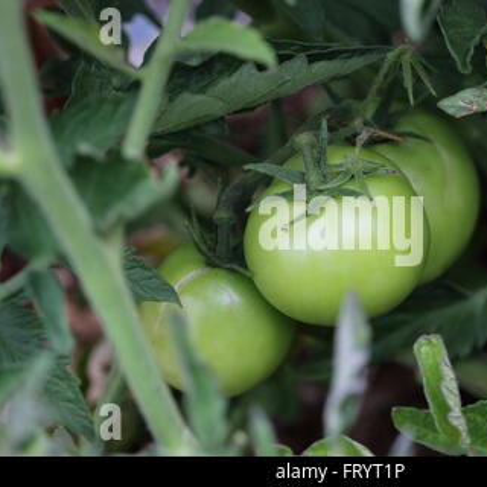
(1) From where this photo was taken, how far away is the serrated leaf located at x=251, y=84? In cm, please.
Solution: Approximately 56.8 centimetres.
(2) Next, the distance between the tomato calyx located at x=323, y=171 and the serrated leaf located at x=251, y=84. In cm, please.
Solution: Approximately 4.2 centimetres.
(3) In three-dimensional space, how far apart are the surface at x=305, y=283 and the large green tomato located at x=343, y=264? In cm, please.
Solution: Approximately 1.7 centimetres.
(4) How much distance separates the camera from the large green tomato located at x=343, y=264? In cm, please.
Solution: Approximately 55.7 centimetres.
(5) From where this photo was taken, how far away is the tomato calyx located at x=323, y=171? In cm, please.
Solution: Approximately 56.3 centimetres.
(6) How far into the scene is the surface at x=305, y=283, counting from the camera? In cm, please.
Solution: Approximately 56.3 centimetres.
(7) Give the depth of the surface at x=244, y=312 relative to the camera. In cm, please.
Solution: Approximately 60.3 centimetres.
